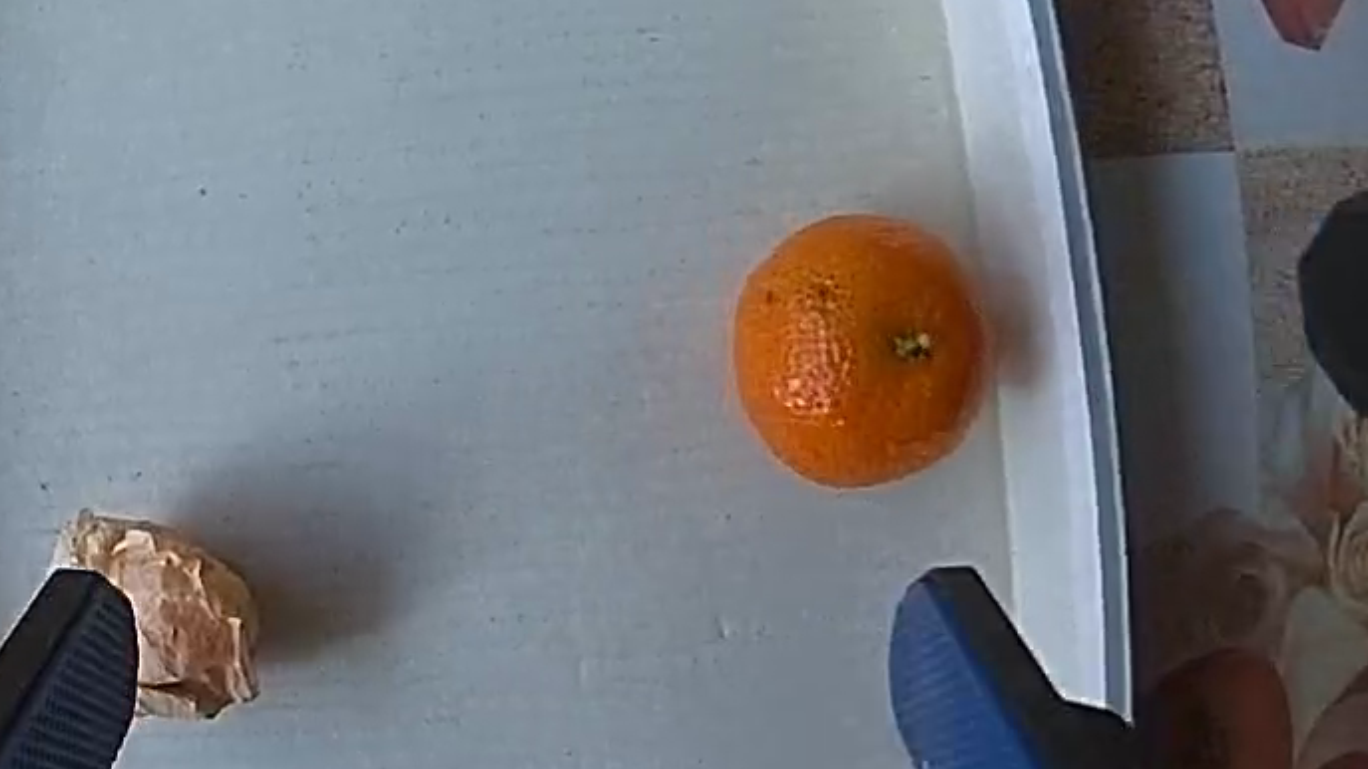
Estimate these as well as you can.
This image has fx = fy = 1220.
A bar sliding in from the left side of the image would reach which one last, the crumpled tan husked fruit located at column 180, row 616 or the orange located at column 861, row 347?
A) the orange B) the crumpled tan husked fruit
A) the orange
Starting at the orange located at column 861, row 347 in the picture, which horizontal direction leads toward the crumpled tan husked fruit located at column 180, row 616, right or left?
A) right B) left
B) left
